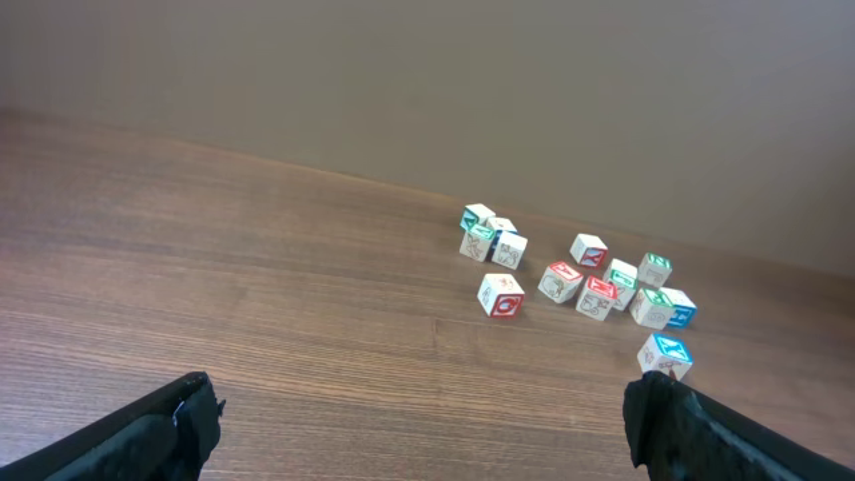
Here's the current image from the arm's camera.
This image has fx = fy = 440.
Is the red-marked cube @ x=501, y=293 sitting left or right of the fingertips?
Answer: right
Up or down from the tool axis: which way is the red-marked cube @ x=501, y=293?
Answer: down
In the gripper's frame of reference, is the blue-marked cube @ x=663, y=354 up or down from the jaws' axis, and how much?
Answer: 18.5 cm down
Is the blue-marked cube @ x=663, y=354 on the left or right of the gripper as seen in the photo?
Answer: right
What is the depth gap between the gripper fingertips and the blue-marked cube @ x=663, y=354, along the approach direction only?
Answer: 22.8 cm
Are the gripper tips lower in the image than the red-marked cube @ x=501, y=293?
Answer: yes
